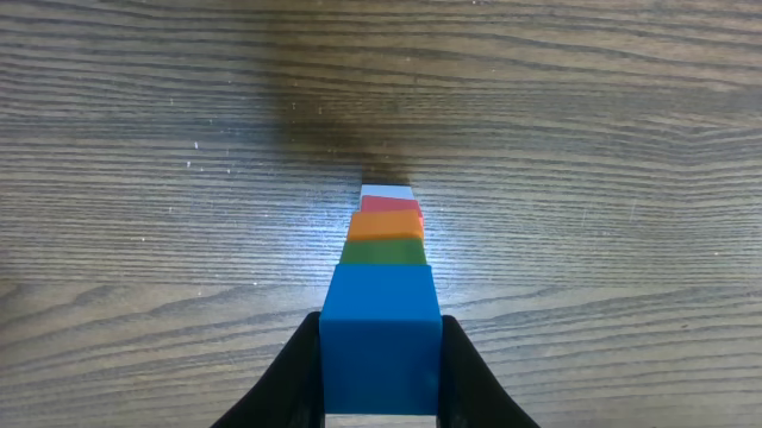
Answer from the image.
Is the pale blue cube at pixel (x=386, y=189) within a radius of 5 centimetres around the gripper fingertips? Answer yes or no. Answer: no
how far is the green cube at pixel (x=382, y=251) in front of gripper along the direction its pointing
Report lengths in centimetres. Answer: 2.8 centimetres
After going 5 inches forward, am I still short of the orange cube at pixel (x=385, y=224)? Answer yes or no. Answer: no
